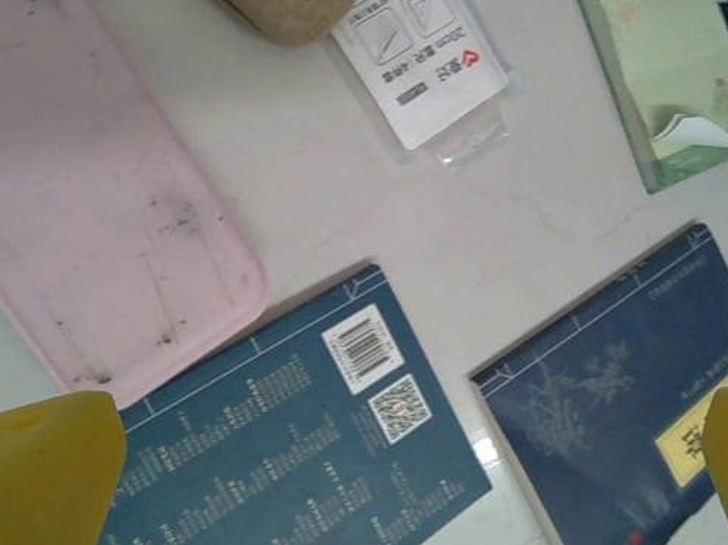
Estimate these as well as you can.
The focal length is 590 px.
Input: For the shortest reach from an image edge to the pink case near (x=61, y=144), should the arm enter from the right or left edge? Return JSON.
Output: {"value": "left"}
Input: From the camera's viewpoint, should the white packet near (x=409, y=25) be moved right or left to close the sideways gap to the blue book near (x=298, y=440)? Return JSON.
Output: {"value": "left"}
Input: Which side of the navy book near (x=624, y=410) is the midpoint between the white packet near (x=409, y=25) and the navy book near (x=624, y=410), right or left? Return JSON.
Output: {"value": "left"}
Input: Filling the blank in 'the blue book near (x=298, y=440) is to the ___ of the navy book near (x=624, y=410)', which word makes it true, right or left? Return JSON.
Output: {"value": "left"}
